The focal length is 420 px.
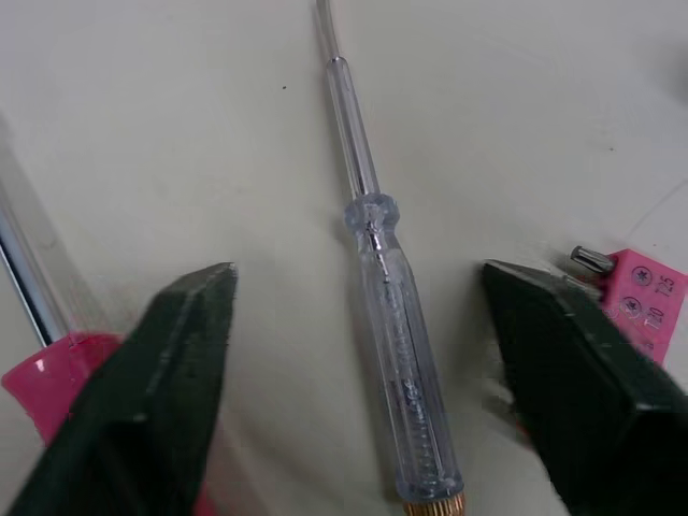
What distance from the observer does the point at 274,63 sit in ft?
0.361

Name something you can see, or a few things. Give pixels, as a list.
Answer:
- clear-handled screwdriver [398, 376]

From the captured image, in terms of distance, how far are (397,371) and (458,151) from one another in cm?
5.5

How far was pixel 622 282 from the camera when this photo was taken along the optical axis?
89mm

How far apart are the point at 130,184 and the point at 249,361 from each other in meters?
0.053

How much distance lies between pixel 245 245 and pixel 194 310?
0.097ft

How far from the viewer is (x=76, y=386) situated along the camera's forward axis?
8.3cm

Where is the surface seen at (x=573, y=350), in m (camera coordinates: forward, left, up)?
(0.064, -0.035, -0.014)

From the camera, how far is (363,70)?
0.108m

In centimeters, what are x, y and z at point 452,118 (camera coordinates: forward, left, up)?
(10.5, -2.7, 3.4)

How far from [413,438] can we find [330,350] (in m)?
0.025

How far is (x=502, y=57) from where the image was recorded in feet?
0.356

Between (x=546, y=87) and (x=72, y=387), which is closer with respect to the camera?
(x=72, y=387)

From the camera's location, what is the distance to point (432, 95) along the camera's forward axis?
0.349 feet

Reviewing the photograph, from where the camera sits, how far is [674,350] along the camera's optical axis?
0.302 feet

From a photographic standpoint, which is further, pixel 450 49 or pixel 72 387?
pixel 450 49

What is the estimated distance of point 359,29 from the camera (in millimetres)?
111
